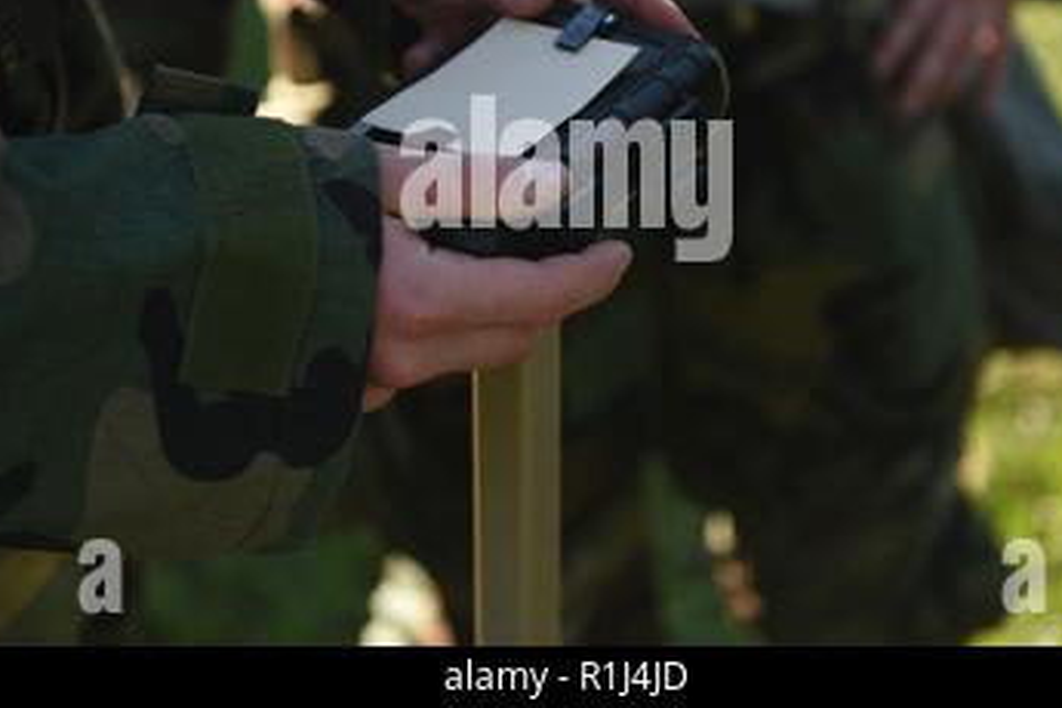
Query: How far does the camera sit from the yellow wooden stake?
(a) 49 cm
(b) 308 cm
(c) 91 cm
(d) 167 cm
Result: d
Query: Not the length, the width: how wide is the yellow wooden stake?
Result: 4 cm
